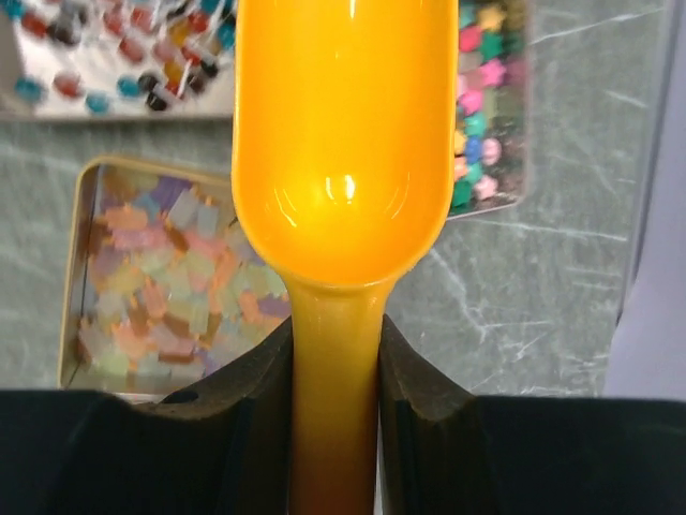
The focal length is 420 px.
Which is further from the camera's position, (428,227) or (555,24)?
(555,24)

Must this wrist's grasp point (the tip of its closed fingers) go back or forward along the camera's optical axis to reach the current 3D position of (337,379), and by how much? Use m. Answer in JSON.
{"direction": "back", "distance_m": 0.044}

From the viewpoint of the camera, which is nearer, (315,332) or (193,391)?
(193,391)

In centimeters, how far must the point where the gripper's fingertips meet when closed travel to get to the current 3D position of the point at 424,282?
30.0

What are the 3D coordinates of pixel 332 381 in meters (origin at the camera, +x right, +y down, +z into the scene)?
(-0.005, 0.031, 0.105)

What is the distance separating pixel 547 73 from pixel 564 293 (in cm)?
25.2

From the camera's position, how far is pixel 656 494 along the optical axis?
0.094 ft

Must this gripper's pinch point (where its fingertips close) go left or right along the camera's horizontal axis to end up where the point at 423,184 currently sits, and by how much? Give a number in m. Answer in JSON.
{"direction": "right", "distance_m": 0.023}

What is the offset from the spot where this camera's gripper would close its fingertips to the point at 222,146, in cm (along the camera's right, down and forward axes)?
(-9.7, -10.5, 18.5)

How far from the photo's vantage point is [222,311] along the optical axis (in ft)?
1.209

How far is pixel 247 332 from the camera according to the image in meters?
0.382

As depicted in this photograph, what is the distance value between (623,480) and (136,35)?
1.147ft

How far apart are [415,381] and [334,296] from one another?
33 mm

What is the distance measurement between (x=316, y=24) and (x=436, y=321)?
397 mm

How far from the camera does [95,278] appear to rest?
1.072 feet

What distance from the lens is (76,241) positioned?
0.300m

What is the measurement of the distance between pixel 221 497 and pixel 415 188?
0.245 ft

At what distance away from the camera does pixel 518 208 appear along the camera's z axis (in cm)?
44.2

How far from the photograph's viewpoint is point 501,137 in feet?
1.256

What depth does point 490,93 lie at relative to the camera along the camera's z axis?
1.230ft

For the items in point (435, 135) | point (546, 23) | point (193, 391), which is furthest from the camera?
point (546, 23)

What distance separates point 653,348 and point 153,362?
56.6cm

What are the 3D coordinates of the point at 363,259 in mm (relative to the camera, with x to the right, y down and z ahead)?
(3, 1, 104)

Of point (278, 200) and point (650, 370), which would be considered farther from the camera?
point (650, 370)

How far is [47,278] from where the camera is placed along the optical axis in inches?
12.94

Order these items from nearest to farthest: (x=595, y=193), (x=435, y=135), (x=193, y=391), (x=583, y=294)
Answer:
(x=193, y=391) < (x=435, y=135) < (x=595, y=193) < (x=583, y=294)

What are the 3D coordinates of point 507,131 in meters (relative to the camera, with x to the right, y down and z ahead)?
(0.141, -0.112, 0.379)
